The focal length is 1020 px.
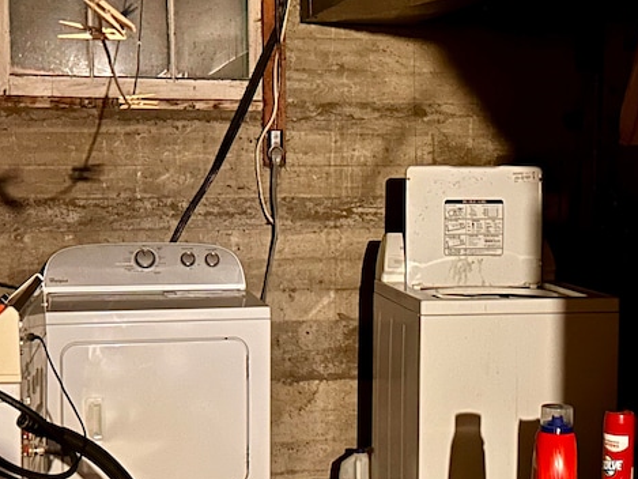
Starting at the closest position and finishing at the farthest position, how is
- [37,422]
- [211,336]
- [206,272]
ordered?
1. [37,422]
2. [211,336]
3. [206,272]

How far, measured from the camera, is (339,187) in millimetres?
4077

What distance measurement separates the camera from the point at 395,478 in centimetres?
347

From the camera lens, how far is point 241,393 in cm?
316

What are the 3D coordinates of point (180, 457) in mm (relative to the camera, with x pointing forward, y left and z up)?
(3126, 427, -673)

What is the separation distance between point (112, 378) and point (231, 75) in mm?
1418

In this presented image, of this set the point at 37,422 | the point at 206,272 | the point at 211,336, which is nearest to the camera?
the point at 37,422

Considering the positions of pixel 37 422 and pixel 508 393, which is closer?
pixel 37 422

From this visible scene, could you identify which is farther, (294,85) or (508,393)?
(294,85)

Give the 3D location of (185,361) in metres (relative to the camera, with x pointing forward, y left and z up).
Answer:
(3.12, 0.41, -0.37)

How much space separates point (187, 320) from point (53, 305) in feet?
1.49

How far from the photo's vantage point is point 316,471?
415 cm

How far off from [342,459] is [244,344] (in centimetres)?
117

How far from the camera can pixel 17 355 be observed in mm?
2297

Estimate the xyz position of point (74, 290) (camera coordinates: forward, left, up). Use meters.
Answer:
(3.58, 0.86, -0.18)

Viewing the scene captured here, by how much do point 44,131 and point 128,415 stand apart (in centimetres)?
128

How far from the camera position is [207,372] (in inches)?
124

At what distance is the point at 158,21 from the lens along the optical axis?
3895 mm

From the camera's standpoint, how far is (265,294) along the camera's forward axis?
4047 millimetres

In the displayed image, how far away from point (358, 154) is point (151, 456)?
155cm

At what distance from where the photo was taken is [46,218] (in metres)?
3.87

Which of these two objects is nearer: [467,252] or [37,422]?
[37,422]

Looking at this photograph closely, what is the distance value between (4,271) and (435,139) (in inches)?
69.3
